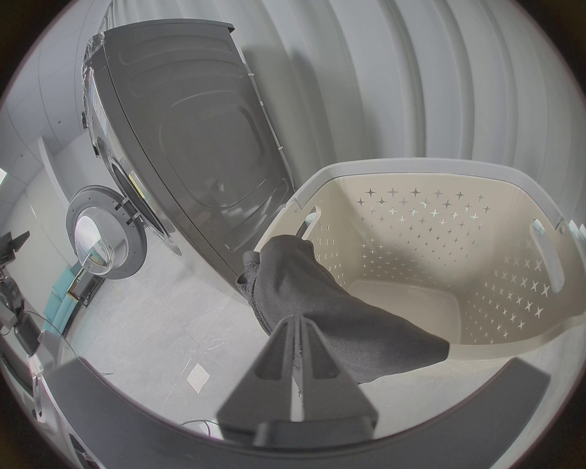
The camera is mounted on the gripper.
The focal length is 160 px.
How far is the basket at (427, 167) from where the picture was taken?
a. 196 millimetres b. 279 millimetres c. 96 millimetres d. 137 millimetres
a
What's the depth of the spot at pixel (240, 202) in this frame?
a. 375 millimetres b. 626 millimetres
a
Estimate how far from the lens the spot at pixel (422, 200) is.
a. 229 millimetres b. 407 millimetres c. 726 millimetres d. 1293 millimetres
a
